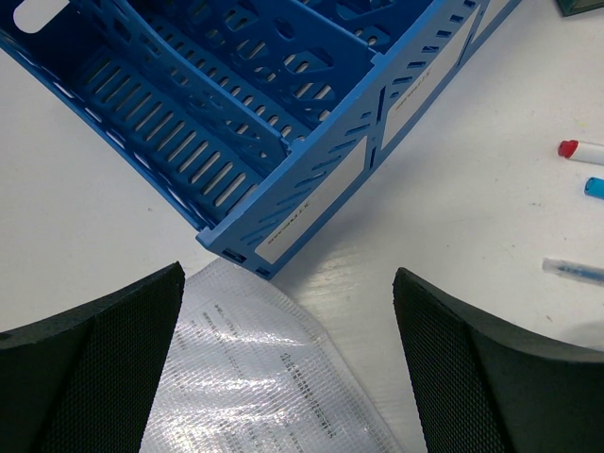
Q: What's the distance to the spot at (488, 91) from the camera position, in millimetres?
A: 279 mm.
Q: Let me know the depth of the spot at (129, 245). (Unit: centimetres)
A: 28 cm.
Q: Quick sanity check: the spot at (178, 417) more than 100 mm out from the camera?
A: Yes.
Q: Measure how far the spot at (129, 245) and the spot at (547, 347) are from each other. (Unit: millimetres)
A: 278 mm.
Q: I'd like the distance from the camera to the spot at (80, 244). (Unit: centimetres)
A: 29 cm.
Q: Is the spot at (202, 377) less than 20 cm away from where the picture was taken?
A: No.
